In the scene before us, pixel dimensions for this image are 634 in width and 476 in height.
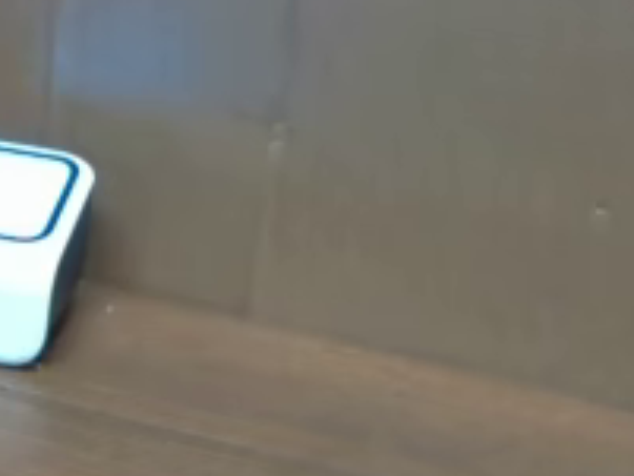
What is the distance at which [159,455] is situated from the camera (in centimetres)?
47.8

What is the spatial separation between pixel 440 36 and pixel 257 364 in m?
0.210

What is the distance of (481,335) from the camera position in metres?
0.626

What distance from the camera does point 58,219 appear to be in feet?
1.831

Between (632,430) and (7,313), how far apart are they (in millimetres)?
356

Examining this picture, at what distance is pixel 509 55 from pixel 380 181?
0.331 feet

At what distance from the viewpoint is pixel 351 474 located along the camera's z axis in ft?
1.616

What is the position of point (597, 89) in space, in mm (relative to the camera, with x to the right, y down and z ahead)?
(151, -78, 575)

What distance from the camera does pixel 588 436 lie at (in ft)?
1.881

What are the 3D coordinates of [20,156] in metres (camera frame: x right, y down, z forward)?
(-0.173, -0.047, 0.598)

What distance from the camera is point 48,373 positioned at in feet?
1.761

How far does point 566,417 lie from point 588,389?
0.037 metres

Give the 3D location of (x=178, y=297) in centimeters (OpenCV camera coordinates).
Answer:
(-9.1, 4.0, 66.7)

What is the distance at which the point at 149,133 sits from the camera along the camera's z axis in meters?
0.642

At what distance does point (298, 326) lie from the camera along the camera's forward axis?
0.653 m

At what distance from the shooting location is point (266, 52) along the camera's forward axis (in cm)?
61.2

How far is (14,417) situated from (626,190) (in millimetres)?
352

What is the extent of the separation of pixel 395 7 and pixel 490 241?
0.143 meters
